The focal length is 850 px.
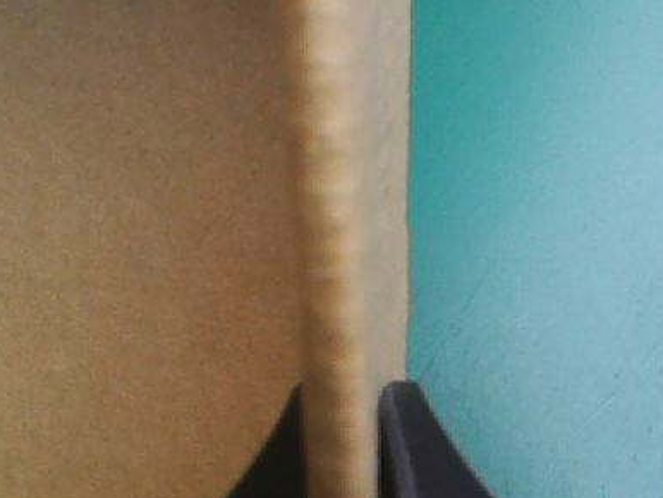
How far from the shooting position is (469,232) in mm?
449

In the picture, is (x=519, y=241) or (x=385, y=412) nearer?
(x=385, y=412)

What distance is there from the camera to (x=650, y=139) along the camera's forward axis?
0.447 meters

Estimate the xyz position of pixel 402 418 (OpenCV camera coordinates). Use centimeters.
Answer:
(0.9, 2.1, 10.6)

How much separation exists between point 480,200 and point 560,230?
0.149ft

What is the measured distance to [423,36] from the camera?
50.1 cm

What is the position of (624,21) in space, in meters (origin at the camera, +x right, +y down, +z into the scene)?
(0.166, -0.129, 0.476)

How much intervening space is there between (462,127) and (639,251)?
0.383ft

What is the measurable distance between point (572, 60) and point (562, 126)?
0.139 ft

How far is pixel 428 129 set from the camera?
47.7 cm

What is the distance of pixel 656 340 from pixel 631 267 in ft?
0.128

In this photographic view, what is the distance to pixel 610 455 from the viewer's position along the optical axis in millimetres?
393

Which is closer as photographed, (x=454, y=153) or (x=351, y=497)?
(x=351, y=497)

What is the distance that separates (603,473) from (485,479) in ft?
0.176

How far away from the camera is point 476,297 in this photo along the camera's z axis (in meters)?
0.434

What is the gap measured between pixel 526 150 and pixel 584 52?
0.227ft

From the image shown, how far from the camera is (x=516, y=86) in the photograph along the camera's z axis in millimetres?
475

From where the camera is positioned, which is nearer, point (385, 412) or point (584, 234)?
point (385, 412)

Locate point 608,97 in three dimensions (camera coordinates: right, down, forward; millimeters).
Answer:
(152, -83, 461)

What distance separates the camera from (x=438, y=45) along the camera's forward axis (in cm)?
49.7

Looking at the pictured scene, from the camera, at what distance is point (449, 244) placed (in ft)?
1.472
